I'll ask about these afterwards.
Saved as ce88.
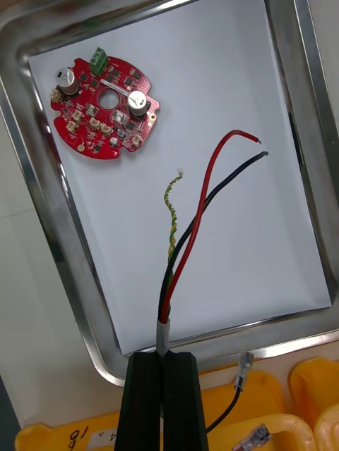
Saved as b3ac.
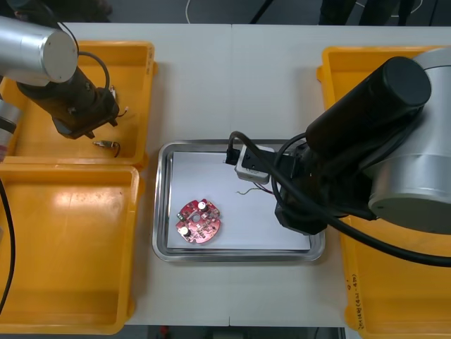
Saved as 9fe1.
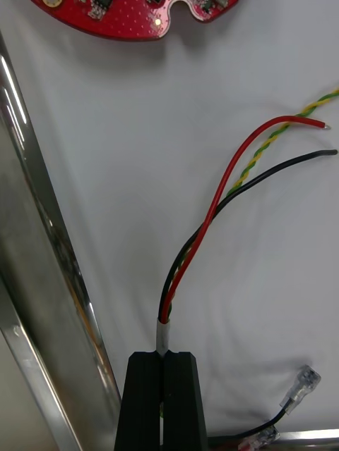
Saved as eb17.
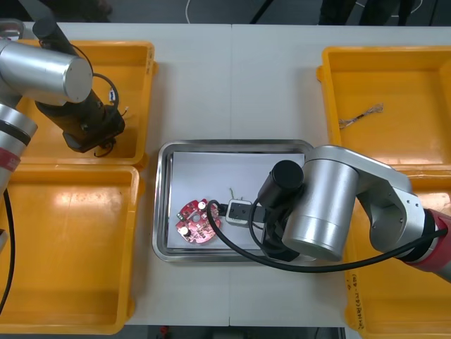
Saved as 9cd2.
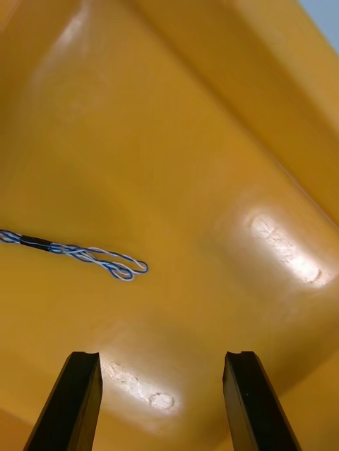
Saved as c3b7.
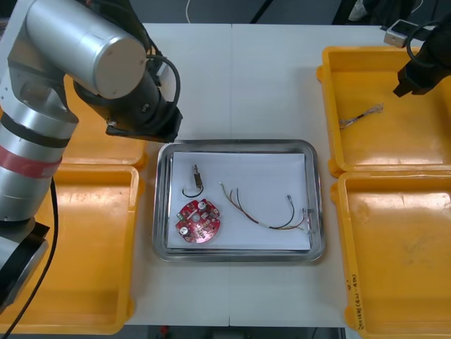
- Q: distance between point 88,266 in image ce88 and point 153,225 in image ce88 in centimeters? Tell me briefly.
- ~7.4 cm
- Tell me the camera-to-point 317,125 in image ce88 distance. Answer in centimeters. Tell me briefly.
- 22.2 cm or so.
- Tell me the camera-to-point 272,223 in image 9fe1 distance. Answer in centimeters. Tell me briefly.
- The depth is 11.1 cm.
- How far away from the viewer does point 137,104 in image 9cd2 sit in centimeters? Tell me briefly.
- That's 15.4 cm.
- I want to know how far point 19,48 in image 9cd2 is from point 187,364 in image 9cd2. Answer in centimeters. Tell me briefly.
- About 22.8 cm.
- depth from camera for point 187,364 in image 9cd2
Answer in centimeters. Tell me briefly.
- I'd say 21.0 cm.
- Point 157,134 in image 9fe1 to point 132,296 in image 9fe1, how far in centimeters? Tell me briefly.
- Close to 7.2 cm.
